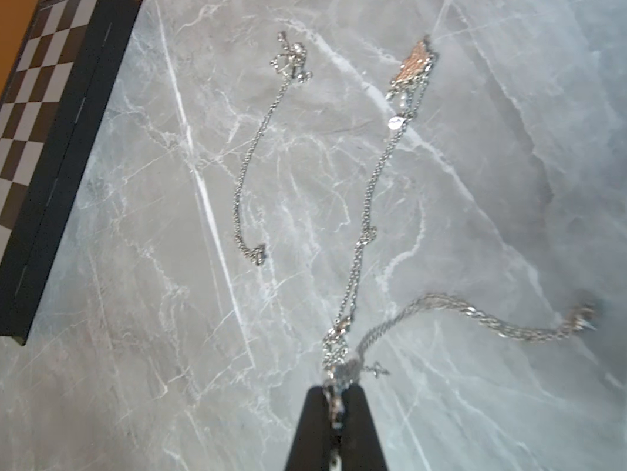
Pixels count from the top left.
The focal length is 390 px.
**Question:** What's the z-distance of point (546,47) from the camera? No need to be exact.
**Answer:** 16 cm

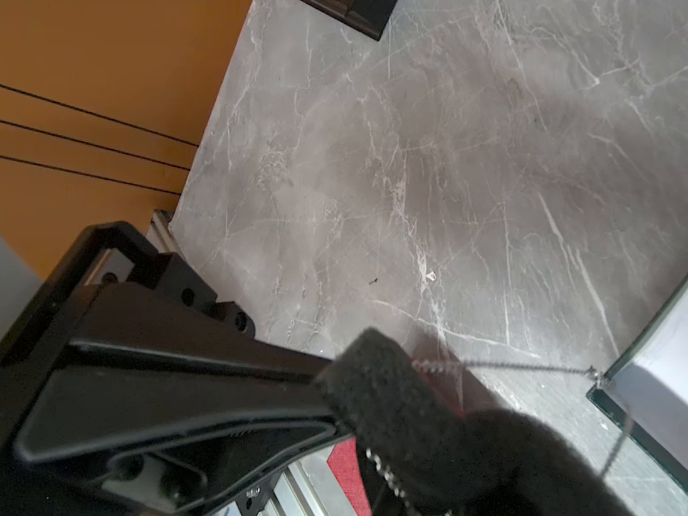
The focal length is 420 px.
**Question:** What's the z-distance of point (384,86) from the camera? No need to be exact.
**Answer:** 34 cm

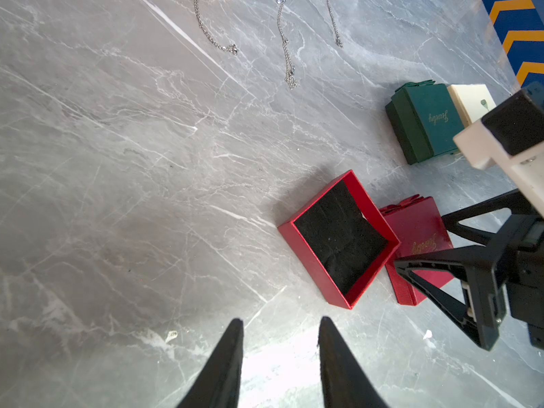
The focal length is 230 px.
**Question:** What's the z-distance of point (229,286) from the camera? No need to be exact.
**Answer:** 18 cm

